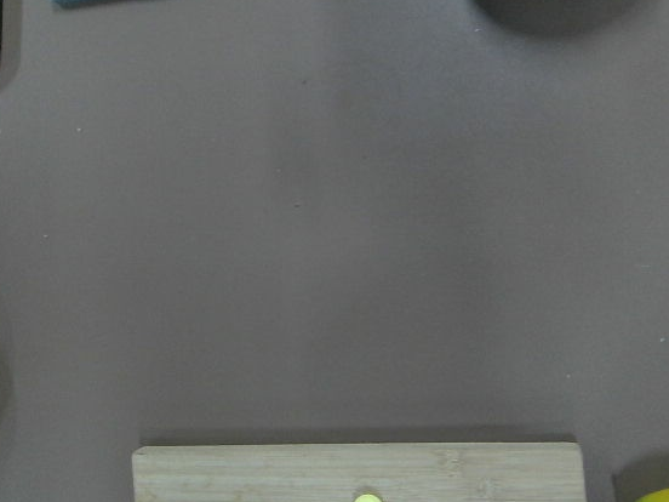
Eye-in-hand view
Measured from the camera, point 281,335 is 432 mm away.
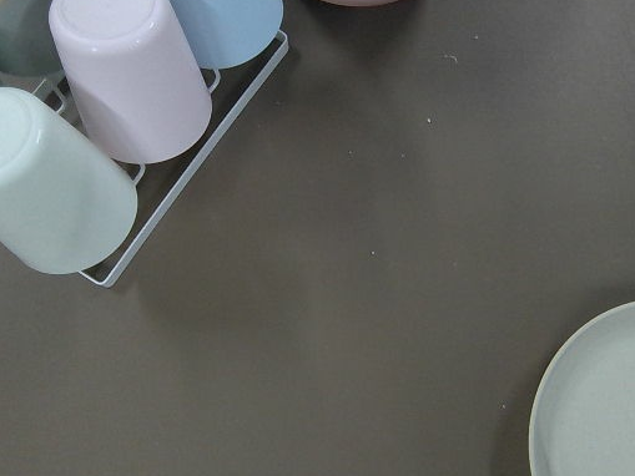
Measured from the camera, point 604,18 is 453 mm away.
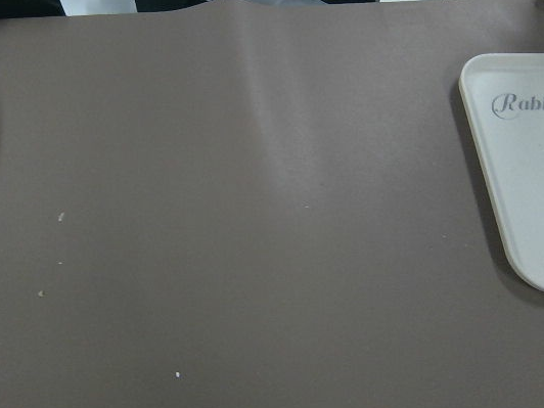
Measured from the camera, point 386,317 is 350 mm away.
